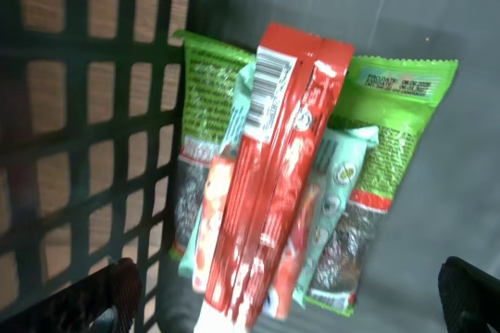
Q1. hmm, the packet seen at column 394, row 91... left of my hand or right?
A1. Right.

Q2. How much farther forward along the approach axis is the packet seen at column 394, row 91 than the fingertips?
A2. About 8.8 centimeters.

Q3. Using the camera on my hand, how far up or down is the packet seen at column 394, row 91 from where I point?
A3. Up 3.9 centimeters.

